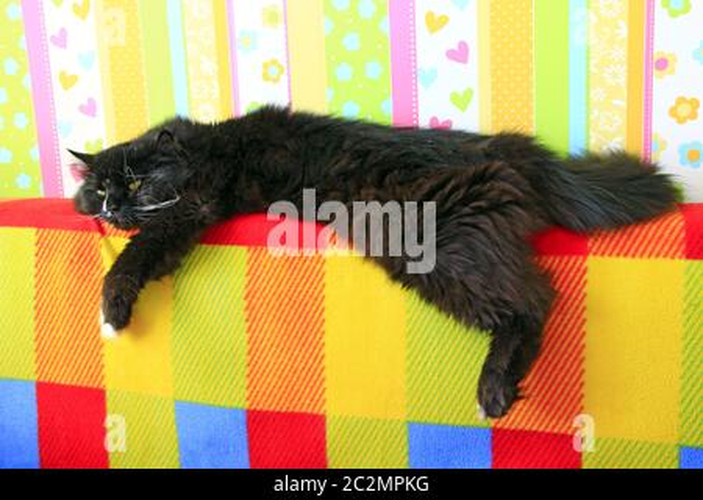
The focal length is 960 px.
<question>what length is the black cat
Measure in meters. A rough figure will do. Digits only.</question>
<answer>0.70</answer>
